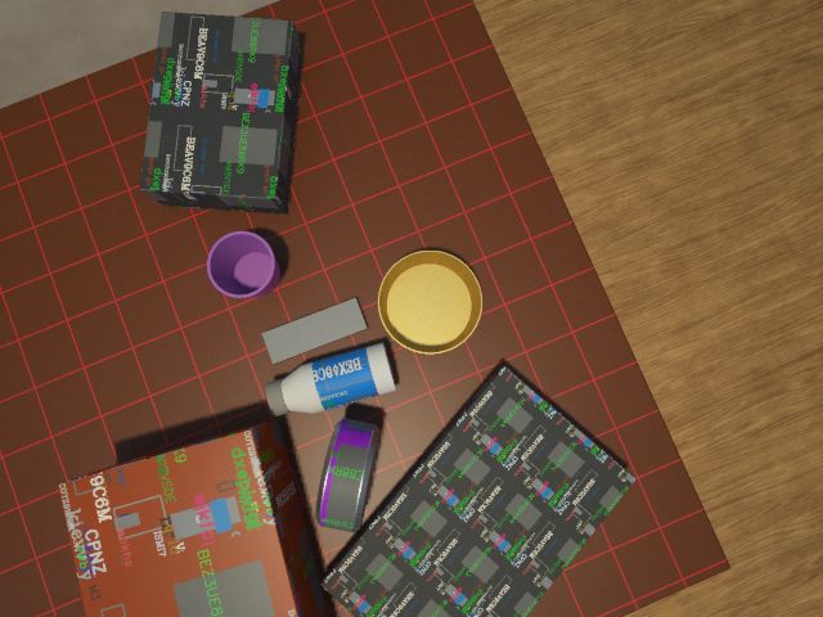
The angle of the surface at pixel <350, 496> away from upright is 79 degrees.
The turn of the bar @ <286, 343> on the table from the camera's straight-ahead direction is 69 degrees.
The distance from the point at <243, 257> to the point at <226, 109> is 13 cm.
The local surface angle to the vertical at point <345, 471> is 77 degrees.
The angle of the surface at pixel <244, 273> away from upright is 90 degrees.
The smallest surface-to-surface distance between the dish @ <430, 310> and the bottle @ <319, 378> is 1 cm.
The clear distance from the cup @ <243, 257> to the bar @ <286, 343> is 3 cm.
